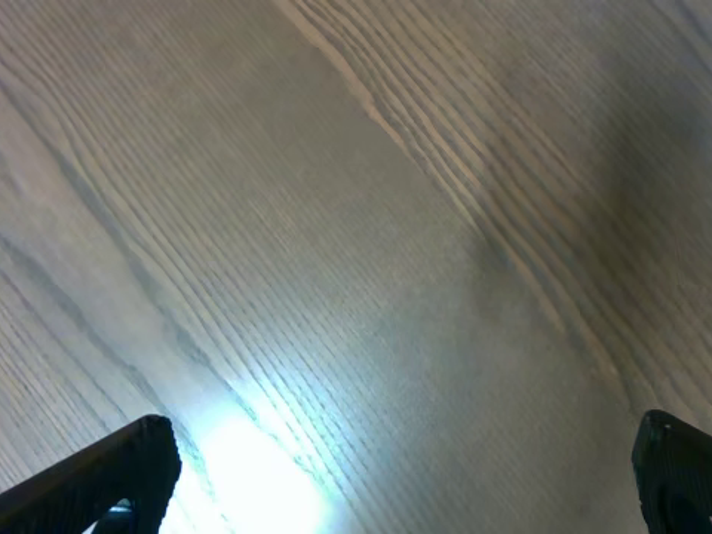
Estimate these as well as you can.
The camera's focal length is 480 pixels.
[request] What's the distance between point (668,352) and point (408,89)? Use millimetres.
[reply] I'd say 246 millimetres.
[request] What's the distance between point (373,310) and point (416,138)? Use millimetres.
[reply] I'd say 121 millimetres.
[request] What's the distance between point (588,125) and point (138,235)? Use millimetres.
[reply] I'd say 317 millimetres.
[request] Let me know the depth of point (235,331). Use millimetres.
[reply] 329 millimetres.
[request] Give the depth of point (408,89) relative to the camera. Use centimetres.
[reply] Around 33.1 centimetres.
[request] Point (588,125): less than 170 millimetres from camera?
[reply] no
